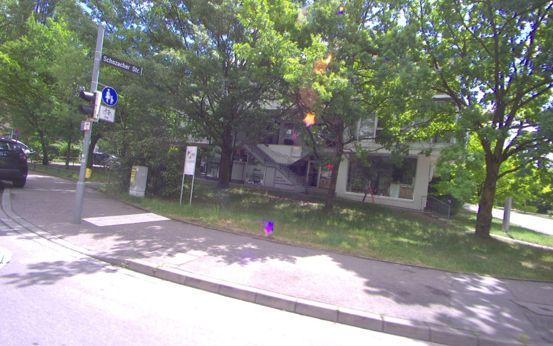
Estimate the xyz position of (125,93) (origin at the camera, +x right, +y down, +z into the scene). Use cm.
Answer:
(-487, -268, 907)

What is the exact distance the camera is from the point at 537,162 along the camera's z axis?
13875 mm

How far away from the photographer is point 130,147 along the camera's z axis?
397 inches

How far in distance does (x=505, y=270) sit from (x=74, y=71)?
13945 millimetres

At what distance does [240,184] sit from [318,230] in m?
16.0

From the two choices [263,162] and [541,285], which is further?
[263,162]

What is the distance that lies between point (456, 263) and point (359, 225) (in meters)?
4.05

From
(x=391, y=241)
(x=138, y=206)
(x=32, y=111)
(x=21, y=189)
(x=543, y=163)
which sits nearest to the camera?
(x=391, y=241)

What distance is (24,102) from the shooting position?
1974 centimetres

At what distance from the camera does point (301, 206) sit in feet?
46.2

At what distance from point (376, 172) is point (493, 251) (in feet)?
74.8

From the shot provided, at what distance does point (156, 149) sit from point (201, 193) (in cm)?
442

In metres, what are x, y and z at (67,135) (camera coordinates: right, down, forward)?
(-12.75, -2.63, 17.27)

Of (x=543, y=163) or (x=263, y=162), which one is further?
(x=263, y=162)

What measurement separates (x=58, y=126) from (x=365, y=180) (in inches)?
948

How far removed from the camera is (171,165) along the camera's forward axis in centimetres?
1027

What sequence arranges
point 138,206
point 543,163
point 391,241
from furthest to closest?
point 543,163 > point 138,206 > point 391,241

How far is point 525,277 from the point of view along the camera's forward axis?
617 centimetres

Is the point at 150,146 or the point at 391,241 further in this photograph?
the point at 150,146

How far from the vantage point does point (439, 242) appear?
30.2ft

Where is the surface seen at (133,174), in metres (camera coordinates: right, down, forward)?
(-5.16, -0.20, 10.19)

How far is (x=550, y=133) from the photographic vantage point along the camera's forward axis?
6.24 meters

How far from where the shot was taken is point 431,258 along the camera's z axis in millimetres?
7040
